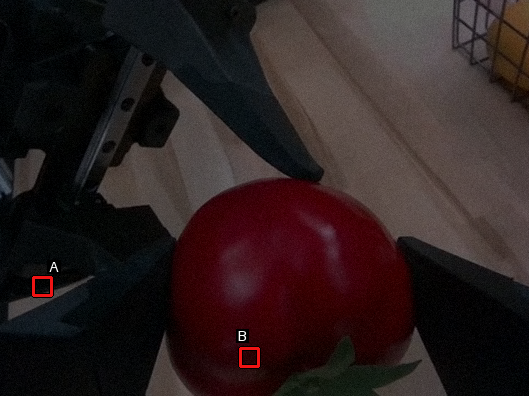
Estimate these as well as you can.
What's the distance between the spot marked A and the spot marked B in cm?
Roughly 13.6 centimetres.
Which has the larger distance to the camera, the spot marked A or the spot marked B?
That's the spot marked A.
